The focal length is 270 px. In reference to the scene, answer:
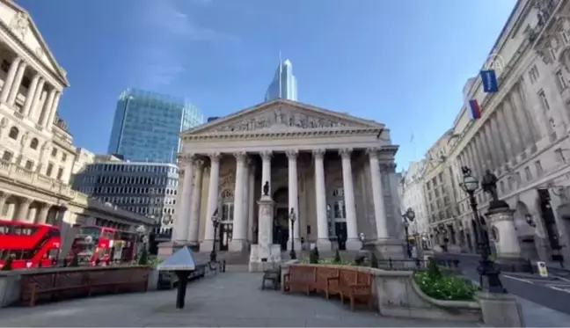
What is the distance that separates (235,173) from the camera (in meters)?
37.8

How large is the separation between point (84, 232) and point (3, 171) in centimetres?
1152

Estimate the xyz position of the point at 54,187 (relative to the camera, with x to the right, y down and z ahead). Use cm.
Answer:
(-2886, 298, 3431)

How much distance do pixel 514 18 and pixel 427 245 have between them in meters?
60.4

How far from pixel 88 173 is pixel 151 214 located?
2083cm

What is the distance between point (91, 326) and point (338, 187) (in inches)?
1295

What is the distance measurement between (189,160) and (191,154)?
2.52ft

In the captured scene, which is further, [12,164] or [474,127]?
[474,127]

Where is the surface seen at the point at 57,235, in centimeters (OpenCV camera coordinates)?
(-1826, 572, 2197)

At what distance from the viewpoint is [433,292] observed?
7.34 metres

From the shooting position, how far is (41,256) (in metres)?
20.1

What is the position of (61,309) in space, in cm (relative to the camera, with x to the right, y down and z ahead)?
(-649, 423, 793)

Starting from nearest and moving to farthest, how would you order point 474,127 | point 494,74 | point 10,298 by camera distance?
point 10,298 < point 494,74 < point 474,127

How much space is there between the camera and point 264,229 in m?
19.8

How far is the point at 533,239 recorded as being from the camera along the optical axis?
29.3m

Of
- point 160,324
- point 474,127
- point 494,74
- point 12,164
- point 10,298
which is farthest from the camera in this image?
point 474,127

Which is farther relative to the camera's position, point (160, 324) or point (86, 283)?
point (86, 283)

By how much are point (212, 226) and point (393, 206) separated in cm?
2167

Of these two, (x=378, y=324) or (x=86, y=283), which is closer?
(x=378, y=324)

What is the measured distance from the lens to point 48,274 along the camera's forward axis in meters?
9.20

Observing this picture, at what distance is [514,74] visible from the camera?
34594 mm

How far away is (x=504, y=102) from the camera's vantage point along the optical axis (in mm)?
37969

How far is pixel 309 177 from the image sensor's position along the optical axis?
36.9 m
